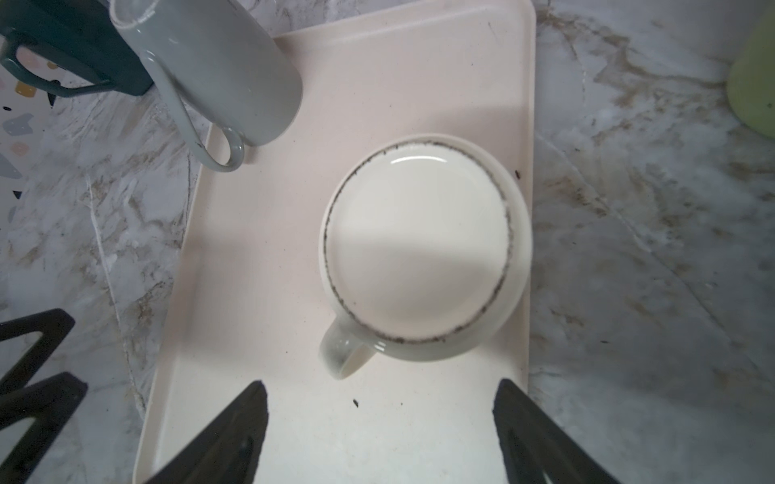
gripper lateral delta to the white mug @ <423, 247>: Right: 0.014 m.
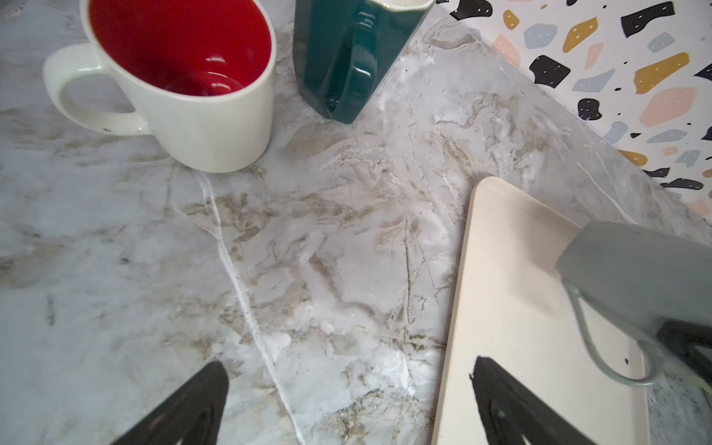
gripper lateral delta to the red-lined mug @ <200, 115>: Left: 0.078 m.
